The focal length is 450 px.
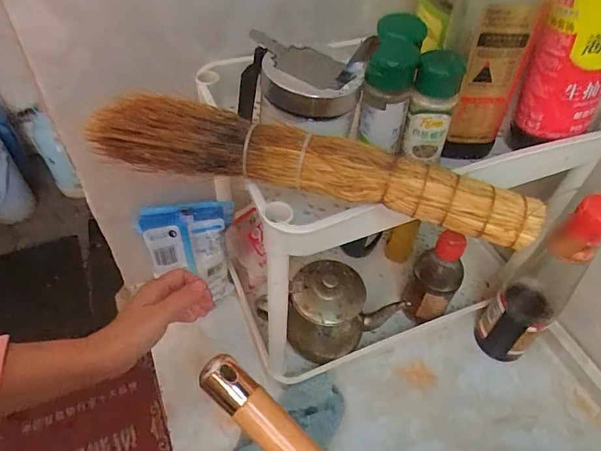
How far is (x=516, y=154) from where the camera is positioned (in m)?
0.359

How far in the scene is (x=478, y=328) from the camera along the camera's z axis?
0.571 m

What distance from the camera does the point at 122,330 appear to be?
0.385 meters

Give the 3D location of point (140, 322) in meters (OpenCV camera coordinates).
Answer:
(-0.140, 0.084, 0.388)

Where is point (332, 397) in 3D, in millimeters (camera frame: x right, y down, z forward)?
(37, 196, 507)

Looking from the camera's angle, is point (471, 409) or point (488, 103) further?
point (471, 409)

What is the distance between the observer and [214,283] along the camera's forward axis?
572 millimetres

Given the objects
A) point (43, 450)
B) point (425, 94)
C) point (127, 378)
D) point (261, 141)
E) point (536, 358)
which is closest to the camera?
point (261, 141)

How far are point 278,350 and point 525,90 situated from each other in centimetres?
32.4

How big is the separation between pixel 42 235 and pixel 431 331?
61.26 inches

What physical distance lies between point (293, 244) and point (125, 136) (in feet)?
0.458

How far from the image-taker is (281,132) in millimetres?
301

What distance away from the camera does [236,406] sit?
0.339m

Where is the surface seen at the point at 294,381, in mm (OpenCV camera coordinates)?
(-7, 177, 505)

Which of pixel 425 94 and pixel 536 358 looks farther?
pixel 536 358

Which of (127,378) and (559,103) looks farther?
(127,378)

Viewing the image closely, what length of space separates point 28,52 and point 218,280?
1.058ft

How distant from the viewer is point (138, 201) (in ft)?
1.566

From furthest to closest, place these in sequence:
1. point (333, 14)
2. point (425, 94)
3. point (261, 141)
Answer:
1. point (333, 14)
2. point (425, 94)
3. point (261, 141)

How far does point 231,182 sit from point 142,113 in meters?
0.185

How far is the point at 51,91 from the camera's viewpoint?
1.277ft

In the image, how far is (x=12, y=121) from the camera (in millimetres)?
1700

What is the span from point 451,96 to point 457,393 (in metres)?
0.366
